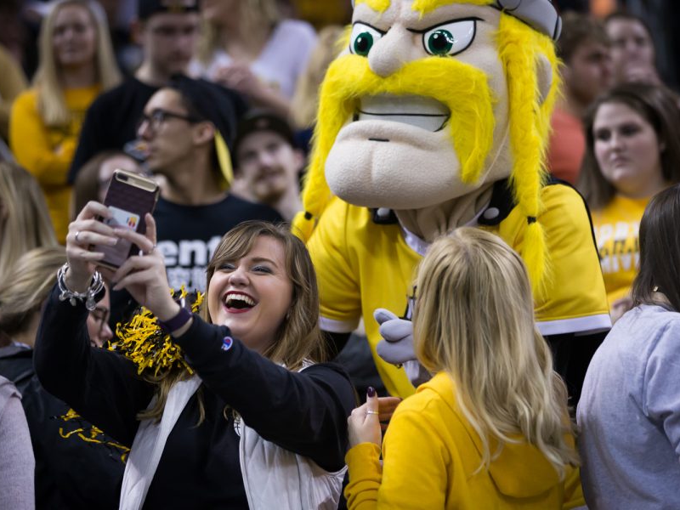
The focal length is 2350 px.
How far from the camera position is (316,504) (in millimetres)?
5512

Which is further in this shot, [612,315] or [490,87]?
[612,315]

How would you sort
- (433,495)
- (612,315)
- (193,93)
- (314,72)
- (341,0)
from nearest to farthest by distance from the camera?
(433,495)
(612,315)
(193,93)
(314,72)
(341,0)

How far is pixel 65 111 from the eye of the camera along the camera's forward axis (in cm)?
1143

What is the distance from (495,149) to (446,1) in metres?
0.44

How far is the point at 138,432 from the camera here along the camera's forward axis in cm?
569

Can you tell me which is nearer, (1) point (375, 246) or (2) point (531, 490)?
(2) point (531, 490)

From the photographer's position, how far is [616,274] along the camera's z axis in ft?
29.4

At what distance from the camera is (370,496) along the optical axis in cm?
521

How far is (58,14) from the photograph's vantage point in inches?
468

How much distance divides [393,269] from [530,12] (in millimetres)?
848

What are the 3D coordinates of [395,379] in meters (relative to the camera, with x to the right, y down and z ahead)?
(0.16, 0.36, 6.78)

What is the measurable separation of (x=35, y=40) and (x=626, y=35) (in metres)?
4.02

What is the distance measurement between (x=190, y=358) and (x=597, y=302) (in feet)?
6.15

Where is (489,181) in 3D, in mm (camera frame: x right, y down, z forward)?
(425, -210, 6694)

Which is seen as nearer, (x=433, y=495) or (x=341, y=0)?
(x=433, y=495)

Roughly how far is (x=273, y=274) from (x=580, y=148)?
487 centimetres

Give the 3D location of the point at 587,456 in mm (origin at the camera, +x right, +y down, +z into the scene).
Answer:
(578, 471, 5475)

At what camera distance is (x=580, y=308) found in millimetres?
6510

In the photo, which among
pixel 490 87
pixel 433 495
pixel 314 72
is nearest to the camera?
pixel 433 495

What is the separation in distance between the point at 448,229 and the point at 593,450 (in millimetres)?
1452

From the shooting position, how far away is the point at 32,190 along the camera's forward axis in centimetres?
918

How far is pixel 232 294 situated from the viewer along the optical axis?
5.80 meters
